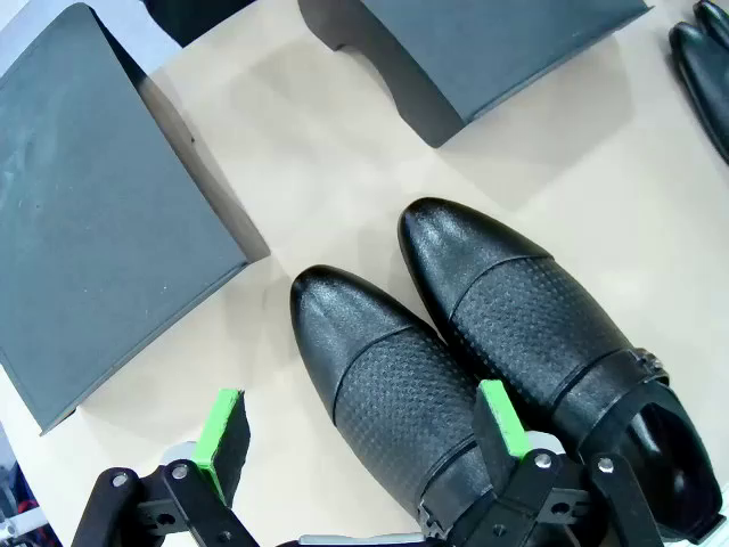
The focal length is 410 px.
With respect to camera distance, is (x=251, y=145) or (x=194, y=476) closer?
(x=194, y=476)

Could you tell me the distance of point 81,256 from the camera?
214mm

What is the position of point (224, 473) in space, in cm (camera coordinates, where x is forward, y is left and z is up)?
(10.3, 3.9, -5.5)

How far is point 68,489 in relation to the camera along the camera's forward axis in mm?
271

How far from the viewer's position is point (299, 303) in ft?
0.789

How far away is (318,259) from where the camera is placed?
27.4cm

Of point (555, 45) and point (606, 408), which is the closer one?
point (606, 408)

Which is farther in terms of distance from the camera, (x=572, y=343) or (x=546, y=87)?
(x=546, y=87)

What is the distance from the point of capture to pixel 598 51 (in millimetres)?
272

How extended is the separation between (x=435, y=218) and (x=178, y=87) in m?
0.253

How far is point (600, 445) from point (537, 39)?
22.8cm

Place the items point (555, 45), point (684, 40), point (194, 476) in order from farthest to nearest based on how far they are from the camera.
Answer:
point (684, 40) → point (555, 45) → point (194, 476)

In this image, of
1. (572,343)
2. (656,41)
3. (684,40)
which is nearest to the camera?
(572,343)

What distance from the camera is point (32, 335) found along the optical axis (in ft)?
0.710

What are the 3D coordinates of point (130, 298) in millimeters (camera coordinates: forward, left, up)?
(218, 138, -11)

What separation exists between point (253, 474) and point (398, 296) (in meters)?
0.160

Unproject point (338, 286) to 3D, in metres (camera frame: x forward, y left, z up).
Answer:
(0.235, 0.014, -0.004)

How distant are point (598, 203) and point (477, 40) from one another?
14.2 centimetres

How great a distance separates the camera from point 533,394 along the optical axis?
0.614 feet

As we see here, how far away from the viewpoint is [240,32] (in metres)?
0.309

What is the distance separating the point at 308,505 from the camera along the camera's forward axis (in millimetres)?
254

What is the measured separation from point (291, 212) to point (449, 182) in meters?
0.111

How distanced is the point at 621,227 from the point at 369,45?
0.706ft
